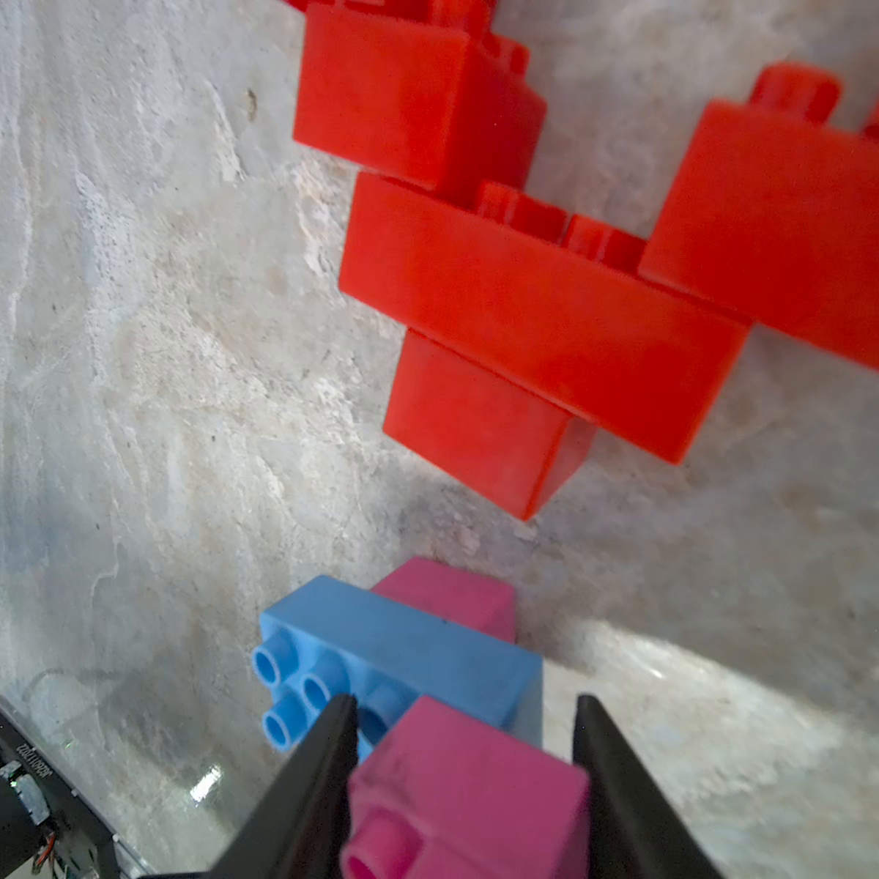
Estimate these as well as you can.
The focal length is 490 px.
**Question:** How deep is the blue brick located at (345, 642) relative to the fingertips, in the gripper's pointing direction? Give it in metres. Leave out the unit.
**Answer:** 0.012

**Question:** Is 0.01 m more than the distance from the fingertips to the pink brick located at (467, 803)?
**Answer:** Nope.

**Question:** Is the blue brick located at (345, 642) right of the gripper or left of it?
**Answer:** left

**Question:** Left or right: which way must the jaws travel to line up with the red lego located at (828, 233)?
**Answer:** right

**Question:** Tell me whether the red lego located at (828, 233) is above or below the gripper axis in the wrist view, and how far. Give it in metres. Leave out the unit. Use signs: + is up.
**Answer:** +0.083

